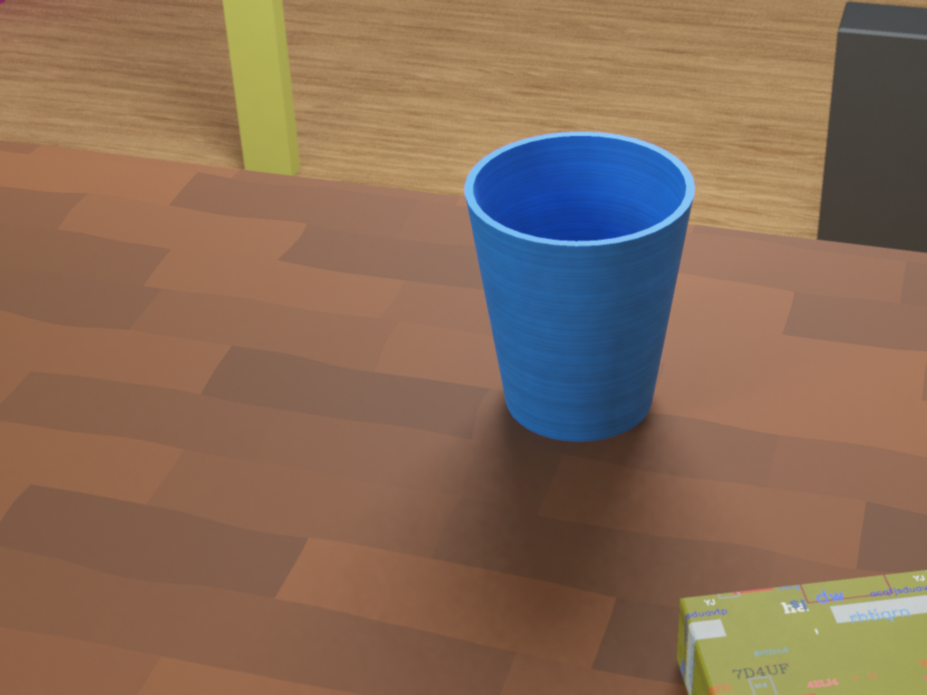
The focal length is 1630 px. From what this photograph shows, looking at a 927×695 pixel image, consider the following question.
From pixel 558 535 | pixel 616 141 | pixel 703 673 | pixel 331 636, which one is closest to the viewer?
pixel 703 673

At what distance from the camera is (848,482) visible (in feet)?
1.983

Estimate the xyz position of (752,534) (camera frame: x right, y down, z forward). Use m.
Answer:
(0.103, 0.067, 0.583)

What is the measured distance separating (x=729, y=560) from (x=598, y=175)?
16.1cm

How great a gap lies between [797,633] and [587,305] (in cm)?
14.3

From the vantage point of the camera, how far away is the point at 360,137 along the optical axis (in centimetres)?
283.6

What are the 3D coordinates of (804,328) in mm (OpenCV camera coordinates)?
(143, -8, 686)

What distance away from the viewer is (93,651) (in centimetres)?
54.9

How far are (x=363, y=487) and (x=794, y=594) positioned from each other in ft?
0.569

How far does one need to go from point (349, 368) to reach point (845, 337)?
20.6 centimetres

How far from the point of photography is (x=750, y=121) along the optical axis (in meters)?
2.826

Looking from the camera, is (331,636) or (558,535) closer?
(331,636)

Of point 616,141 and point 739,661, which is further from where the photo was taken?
point 616,141

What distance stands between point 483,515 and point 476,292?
0.149 meters

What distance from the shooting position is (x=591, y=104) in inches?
114.28

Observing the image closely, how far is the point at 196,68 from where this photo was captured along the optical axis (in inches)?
121.62

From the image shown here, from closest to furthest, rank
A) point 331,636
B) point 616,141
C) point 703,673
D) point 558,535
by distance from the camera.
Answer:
point 703,673 < point 331,636 < point 558,535 < point 616,141

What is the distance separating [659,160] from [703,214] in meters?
1.989

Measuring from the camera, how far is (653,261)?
58.0cm

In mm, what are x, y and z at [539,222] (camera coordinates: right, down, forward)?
(30, -49, 644)

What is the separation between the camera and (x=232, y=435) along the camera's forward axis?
64.2cm

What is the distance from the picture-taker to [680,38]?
311.3 centimetres

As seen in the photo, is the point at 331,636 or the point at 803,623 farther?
the point at 331,636
